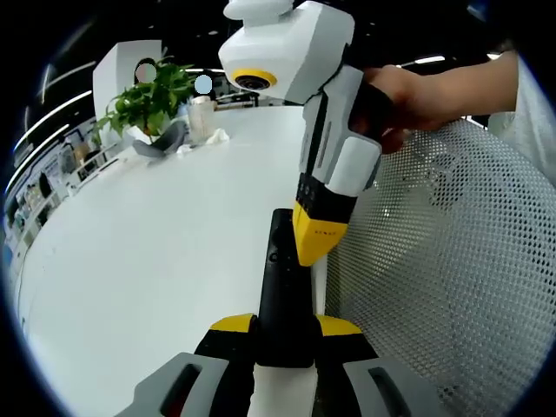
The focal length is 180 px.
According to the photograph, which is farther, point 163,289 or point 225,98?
point 225,98

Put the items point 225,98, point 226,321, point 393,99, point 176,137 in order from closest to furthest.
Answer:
point 393,99 → point 226,321 → point 176,137 → point 225,98

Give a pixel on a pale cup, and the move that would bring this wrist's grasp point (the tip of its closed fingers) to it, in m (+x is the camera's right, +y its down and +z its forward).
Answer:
[200,117], offset (-0.246, -0.352, 0.288)

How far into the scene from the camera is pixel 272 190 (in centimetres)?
25.0

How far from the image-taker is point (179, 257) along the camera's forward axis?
16.3cm

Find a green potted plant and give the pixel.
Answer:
(149, 95)

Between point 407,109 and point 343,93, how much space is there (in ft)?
0.16

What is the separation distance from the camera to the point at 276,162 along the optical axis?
0.32 metres

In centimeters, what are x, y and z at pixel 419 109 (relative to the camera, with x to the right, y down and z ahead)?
(8.1, -7.1, 7.4)

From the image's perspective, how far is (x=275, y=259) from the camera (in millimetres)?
144

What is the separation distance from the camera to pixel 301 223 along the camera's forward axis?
11.6cm

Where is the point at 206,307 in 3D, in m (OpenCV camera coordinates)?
(-0.066, 0.066, 0.126)

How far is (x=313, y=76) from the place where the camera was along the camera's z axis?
0.08m

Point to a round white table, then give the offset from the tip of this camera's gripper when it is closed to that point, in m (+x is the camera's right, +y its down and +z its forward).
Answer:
(148, 251), offset (-0.160, -0.019, 0.042)

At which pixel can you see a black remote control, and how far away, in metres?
(284, 286), 0.127 metres

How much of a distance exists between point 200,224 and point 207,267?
6.5cm

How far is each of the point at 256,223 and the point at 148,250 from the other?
0.14 metres

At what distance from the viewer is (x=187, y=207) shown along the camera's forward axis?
22.7cm

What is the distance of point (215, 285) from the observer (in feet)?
0.47

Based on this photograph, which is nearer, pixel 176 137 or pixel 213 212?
pixel 213 212

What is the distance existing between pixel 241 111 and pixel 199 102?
2.489ft
